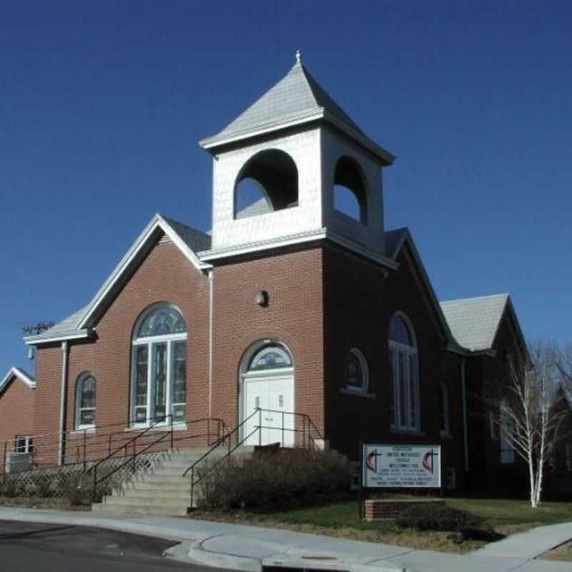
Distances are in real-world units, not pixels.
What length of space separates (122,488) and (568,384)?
833 inches

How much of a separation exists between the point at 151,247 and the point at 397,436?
9614mm

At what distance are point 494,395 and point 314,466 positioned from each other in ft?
47.8

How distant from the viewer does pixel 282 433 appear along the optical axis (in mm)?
23656

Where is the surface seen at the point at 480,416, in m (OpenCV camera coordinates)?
(7.37, 4.94, 33.88)

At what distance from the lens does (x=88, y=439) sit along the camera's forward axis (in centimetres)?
2794

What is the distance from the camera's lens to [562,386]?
34.2 meters

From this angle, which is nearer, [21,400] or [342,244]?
[342,244]

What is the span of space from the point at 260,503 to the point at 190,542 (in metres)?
3.70

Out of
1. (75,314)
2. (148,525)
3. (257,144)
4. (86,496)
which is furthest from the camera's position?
(75,314)

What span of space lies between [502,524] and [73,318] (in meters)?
17.9

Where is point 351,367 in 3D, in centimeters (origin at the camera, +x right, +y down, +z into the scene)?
(183, 229, 2500)

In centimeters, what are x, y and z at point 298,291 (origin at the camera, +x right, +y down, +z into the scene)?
(34, 14, 2409)

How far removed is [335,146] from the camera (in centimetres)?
2527

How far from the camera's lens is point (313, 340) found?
2350 cm

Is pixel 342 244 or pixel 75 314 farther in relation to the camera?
pixel 75 314

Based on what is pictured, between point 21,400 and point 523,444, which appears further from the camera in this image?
point 21,400

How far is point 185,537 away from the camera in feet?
53.0

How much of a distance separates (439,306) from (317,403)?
969 cm

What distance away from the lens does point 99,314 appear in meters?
28.9

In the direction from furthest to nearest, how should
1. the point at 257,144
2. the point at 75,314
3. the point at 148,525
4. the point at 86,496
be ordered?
1. the point at 75,314
2. the point at 257,144
3. the point at 86,496
4. the point at 148,525

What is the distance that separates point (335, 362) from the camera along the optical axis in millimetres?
23844

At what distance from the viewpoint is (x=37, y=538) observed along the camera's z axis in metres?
15.7
